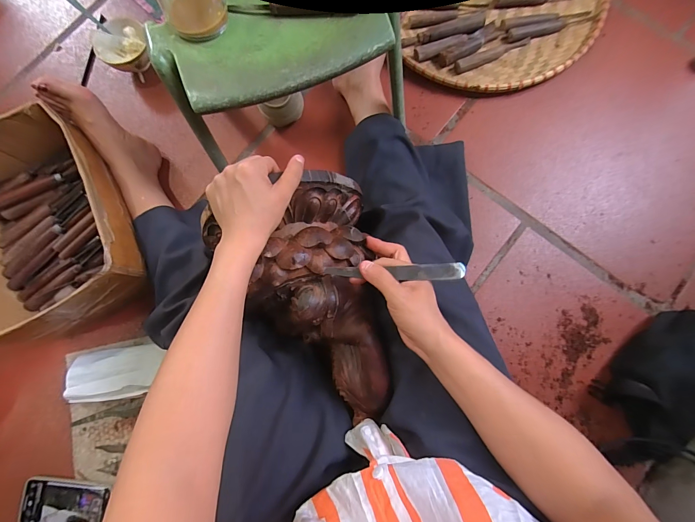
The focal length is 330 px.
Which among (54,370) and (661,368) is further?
(54,370)

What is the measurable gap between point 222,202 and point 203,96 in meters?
0.140

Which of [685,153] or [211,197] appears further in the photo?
[685,153]

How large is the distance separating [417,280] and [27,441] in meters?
0.738

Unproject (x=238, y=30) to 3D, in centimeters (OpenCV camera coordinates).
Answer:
(-13.4, -28.4, 40.4)

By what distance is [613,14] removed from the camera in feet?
2.122

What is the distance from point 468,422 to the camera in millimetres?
346

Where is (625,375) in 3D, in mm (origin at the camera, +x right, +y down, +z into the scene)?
(447, 183, 527)

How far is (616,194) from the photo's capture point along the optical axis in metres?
0.604

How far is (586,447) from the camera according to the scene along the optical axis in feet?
0.984

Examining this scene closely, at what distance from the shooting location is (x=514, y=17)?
0.644m

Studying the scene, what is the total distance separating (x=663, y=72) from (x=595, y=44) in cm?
13.5

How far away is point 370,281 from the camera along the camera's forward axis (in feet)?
1.156

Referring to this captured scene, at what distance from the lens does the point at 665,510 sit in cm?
48.6

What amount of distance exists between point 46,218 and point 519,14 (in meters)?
0.966

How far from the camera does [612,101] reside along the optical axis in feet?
2.048

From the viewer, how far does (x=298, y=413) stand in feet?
1.328

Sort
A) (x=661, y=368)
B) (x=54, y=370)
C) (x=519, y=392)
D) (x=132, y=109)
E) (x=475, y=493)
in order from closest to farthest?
(x=475, y=493)
(x=519, y=392)
(x=661, y=368)
(x=54, y=370)
(x=132, y=109)

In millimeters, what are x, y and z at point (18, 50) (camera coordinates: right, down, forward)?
(-707, -453, 706)

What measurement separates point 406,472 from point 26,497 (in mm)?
679

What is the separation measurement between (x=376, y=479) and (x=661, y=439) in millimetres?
478

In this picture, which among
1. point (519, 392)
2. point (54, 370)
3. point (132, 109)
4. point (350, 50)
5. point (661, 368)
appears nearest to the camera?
point (519, 392)

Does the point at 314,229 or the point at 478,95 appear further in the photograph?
the point at 478,95
